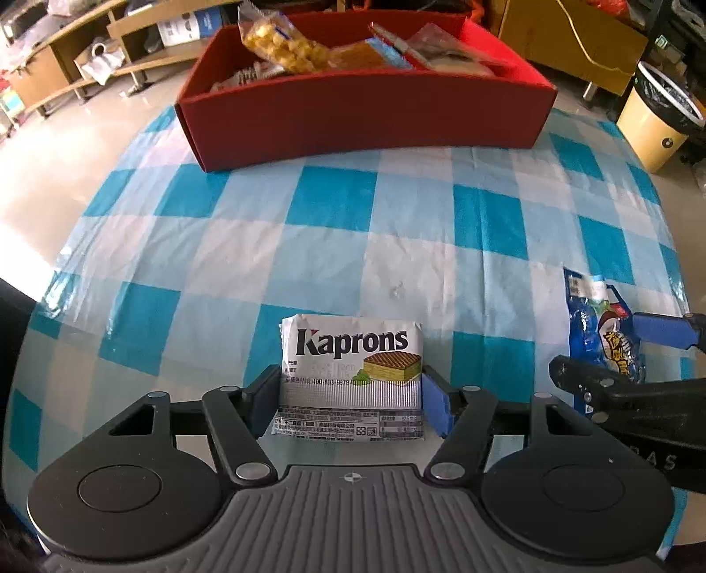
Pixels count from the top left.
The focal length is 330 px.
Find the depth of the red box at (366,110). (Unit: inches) About 7.8 inches.
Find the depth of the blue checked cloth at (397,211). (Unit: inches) About 8.2 inches.
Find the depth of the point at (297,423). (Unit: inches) About 5.2 inches.
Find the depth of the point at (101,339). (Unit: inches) About 6.8 inches.
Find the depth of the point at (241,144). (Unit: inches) About 8.1 inches.
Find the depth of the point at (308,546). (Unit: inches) About 1.6 inches.
